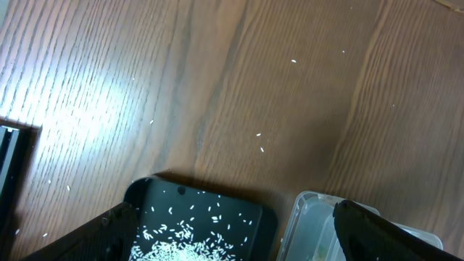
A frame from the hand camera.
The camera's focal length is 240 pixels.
How big is the sideways gap from the hand to the black tray located at column 145, row 196, and which way? Use inches.

4.5 inches left

In gripper-forward terms, how far away is the black tray located at column 145, row 196 from the tips? Use inches.

6.5 inches

